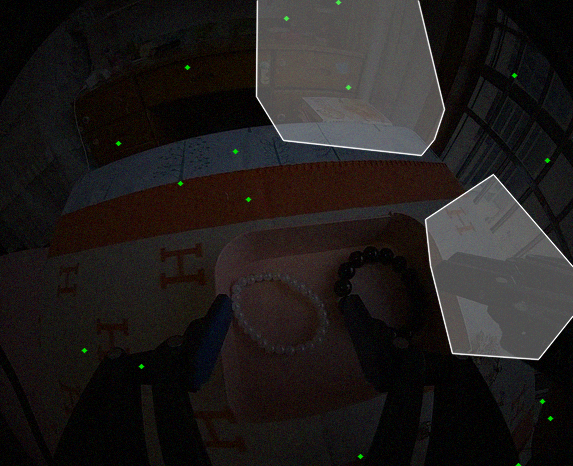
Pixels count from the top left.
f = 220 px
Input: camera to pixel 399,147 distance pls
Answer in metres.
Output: 0.309
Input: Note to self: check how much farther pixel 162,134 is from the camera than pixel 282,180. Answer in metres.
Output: 0.530
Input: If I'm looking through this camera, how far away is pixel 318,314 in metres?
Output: 0.168
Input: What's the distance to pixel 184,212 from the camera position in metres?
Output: 0.222
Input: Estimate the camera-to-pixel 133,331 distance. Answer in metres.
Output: 0.155
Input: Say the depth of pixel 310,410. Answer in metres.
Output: 0.100
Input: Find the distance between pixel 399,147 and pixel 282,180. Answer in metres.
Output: 0.223
